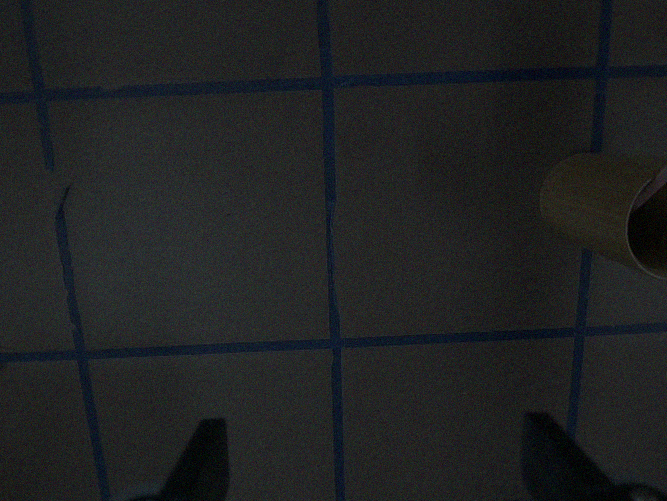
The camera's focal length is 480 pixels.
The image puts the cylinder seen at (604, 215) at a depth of 34.1 cm.
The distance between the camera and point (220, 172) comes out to 43.0 cm.
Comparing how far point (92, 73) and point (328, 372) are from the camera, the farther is point (328, 372).
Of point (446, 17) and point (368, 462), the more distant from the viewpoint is point (368, 462).
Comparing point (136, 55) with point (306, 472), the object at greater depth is point (306, 472).
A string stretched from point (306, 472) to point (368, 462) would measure 6.5 cm.
